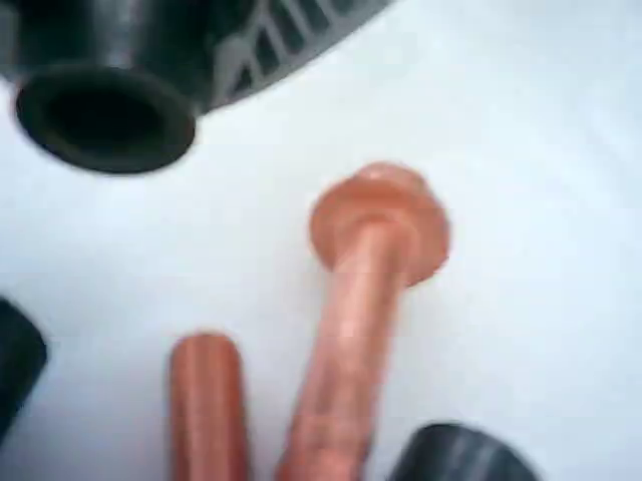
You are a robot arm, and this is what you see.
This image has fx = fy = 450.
From the lens, the point at <373, 148> is about 140 mm away.
From where the picture was taken, the point at <370, 157> is about 142 mm away.
The point at <370, 157> lies at a distance from the point at <373, 148> of about 3 mm.
